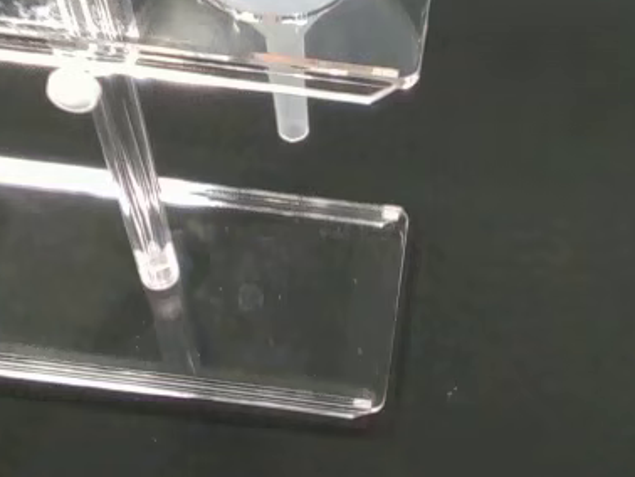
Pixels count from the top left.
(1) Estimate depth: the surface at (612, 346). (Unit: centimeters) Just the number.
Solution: 41.9
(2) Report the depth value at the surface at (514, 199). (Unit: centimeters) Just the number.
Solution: 45.9
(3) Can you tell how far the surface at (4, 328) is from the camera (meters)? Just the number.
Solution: 0.425
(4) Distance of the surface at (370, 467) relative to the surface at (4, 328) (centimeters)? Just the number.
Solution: 15.7
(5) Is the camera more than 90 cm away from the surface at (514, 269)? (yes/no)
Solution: No.
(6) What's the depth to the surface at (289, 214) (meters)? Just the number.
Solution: 0.454
